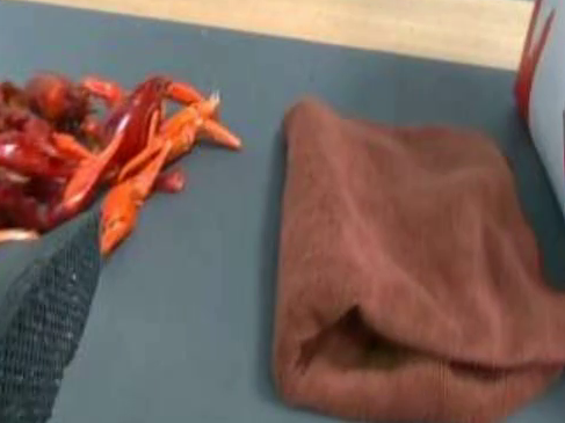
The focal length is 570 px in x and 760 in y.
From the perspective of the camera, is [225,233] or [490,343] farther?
[225,233]

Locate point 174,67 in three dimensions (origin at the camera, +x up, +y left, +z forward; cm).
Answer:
(8.6, 8.7, 45.5)

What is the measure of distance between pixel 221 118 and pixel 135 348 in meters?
0.187

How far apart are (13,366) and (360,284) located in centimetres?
13.1

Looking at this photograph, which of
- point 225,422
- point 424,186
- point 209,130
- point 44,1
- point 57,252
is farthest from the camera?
point 44,1

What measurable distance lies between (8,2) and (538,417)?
21.39 inches

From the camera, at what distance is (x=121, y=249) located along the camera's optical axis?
272 mm

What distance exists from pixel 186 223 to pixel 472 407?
15.6 cm

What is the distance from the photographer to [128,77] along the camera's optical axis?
43.5 cm

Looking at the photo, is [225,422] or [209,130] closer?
[225,422]

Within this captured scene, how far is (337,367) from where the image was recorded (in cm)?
20.7

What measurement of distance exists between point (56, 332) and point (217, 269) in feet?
0.555

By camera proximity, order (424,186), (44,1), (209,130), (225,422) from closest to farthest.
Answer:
1. (225,422)
2. (424,186)
3. (209,130)
4. (44,1)

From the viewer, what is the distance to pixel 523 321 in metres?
0.214

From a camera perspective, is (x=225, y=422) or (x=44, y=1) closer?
(x=225, y=422)

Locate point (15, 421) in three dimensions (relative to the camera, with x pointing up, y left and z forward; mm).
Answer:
(-23, 39, 83)

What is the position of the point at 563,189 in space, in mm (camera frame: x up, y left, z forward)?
(9, -156, 314)

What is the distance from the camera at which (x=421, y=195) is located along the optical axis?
260 millimetres

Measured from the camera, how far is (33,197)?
0.278 meters

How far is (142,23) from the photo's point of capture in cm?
53.6

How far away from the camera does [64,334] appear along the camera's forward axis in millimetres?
100

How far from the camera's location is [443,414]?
0.664ft

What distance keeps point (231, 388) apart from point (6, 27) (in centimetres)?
40.5
